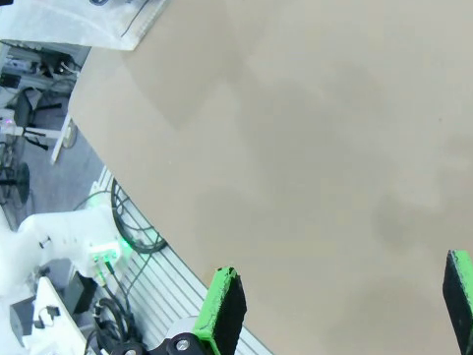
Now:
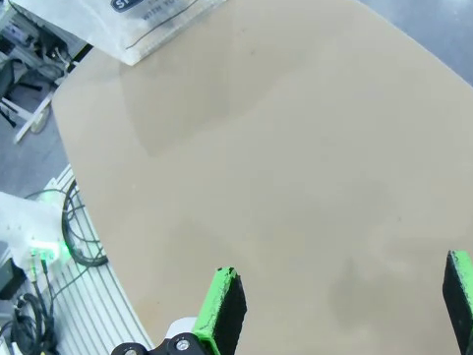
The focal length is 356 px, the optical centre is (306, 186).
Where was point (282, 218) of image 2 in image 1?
[322, 150]
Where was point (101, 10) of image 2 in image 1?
[83, 10]
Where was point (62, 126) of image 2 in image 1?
[86, 130]
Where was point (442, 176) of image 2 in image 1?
[472, 66]
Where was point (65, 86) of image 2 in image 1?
[76, 92]
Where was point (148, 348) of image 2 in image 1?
hidden
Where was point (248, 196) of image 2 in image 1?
[282, 137]
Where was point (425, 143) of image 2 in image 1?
[445, 35]
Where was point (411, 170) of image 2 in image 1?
[439, 67]
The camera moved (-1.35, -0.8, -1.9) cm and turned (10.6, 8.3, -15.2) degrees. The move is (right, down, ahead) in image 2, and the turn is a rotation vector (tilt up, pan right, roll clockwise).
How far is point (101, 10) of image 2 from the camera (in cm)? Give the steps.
In image 1: (83, 10)
Lens distortion: too large to triangulate
Depth ≈ 50.7 cm
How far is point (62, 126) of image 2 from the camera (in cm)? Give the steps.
In image 1: (86, 130)
Lens distortion: too large to triangulate
Depth ≈ 64.5 cm
